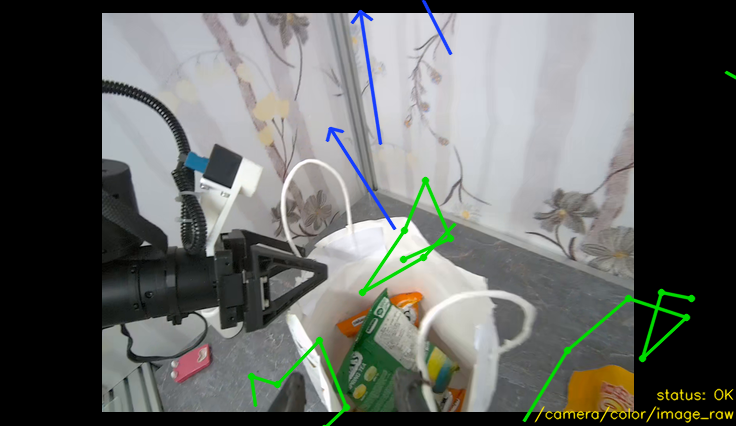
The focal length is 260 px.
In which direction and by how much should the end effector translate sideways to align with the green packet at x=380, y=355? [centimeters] Just about 4.6 centimeters to the right.
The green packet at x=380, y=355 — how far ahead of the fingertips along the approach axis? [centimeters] Approximately 17.6 centimeters.
